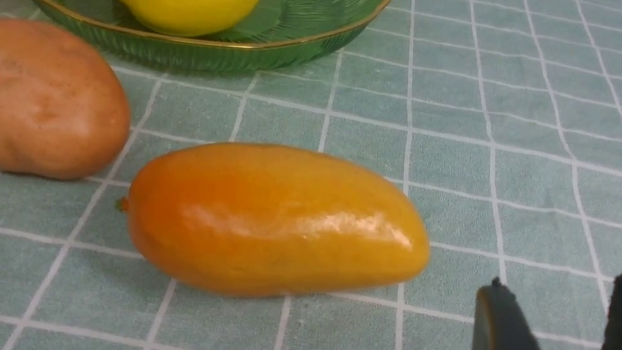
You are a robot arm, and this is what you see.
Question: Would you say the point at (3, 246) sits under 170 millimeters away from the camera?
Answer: No.

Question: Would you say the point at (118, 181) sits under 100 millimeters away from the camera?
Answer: No.

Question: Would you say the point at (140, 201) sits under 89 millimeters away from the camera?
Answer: No.

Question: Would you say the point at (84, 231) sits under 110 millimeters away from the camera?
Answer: No.

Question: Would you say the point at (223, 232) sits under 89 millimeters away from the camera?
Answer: No.

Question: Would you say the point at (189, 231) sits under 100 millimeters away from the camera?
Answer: No.

